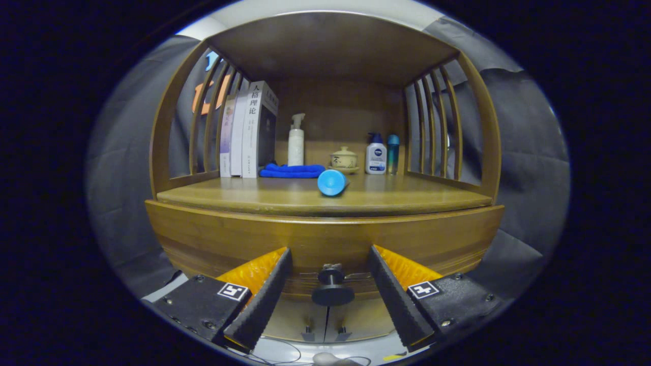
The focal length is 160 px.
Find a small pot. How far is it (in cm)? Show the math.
Location: (342, 158)
Edges: (330, 157), (357, 157)
Size in pixels = 357 - 330 = 27 px
Real size ~ 6.8 cm
Distance from the camera = focal length * real size / size in pixels = 160 * 6.8 / 27 = 40.3 cm
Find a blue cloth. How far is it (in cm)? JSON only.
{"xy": [301, 171], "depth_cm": 34.3}
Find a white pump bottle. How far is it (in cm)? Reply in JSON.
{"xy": [297, 136], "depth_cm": 41.6}
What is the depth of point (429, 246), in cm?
13.8
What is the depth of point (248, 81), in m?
0.364
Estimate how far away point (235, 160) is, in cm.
31.6
